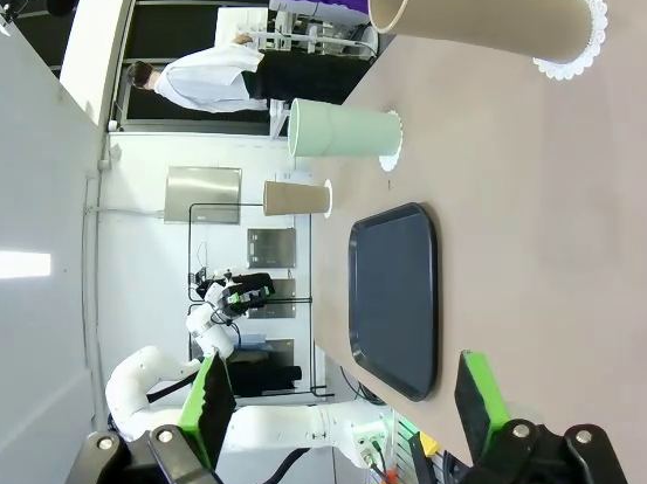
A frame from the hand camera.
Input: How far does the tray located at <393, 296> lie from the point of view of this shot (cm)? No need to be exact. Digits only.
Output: 63
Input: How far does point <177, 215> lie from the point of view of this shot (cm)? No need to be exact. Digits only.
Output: 424
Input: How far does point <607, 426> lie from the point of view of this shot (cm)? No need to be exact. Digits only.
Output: 24
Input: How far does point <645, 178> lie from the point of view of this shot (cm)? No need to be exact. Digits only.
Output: 22
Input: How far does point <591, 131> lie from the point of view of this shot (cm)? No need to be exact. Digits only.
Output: 26
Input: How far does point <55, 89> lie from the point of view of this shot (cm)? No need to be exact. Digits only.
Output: 283
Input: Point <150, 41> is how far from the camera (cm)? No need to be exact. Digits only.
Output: 440
